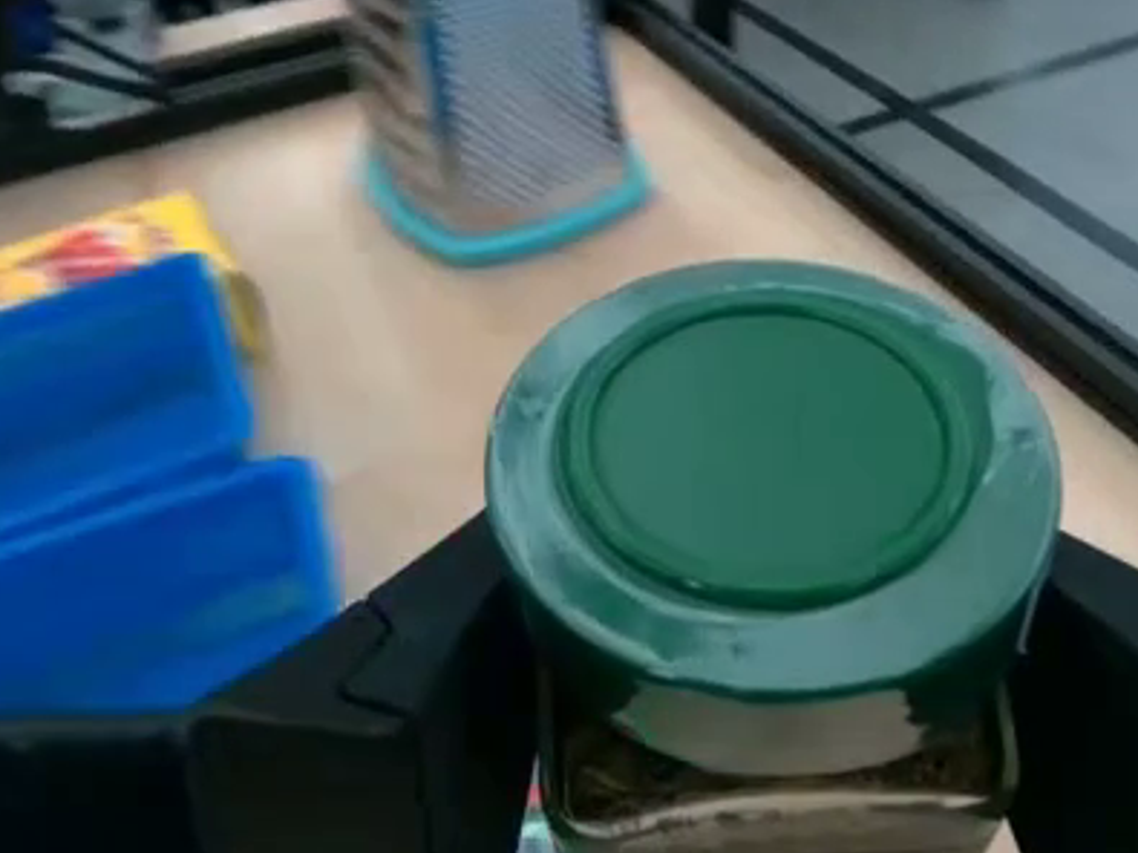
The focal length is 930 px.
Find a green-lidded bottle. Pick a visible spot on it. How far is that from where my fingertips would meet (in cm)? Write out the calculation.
Where the fingertips would meet: pixel (742, 520), depth: about 10.9 cm
Green-lidded bottle: pixel (776, 476), depth: about 6.6 cm
Forward = object depth - fingertip depth = 6.6 - 10.9 = -4.3 cm
Right of the fingertips: about -0.2 cm
Down from the fingertips: about -1.0 cm
Straight-line distance = sqrt(forward^2 + right^2 + down^2) = sqrt((-4.3)^2 + (-0.2)^2 + (-1.0)^2) = 4.4 cm
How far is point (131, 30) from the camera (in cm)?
60.1
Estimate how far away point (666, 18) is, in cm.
56.4
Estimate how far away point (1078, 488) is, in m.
0.296
